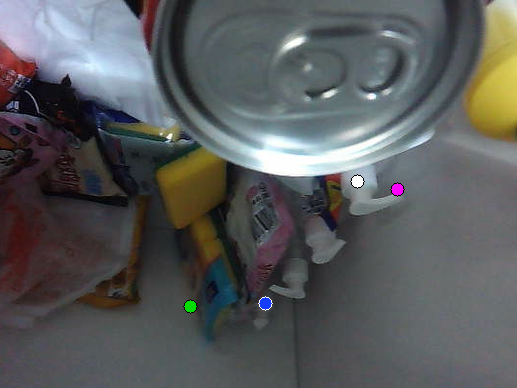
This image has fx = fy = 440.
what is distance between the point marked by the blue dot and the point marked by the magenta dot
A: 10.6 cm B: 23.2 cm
B
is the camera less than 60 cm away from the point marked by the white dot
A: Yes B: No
A
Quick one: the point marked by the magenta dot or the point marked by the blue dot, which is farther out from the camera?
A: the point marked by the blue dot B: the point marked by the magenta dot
A
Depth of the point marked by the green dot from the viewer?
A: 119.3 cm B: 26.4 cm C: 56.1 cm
C
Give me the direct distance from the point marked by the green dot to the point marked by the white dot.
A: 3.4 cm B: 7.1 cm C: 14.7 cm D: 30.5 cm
D
